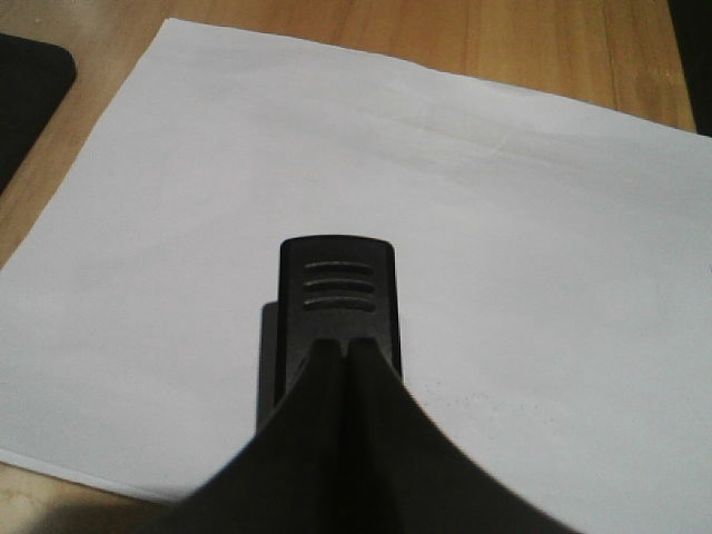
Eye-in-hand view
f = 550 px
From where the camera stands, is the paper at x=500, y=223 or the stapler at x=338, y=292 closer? The stapler.
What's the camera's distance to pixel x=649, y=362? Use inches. 8.1 inches.
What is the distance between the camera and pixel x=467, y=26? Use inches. 11.6 inches.
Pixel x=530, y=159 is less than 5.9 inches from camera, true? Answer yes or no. No.
